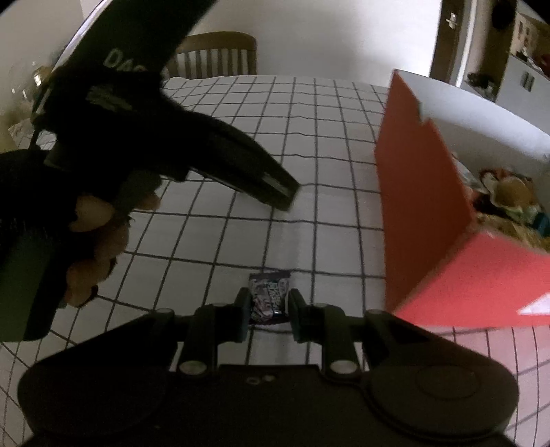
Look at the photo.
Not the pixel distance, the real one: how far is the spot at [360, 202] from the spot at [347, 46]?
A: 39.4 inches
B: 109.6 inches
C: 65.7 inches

A

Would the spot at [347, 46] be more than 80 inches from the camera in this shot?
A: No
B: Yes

A

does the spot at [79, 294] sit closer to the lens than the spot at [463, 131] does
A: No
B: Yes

B

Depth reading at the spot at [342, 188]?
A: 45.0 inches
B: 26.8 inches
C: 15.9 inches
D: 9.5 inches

D

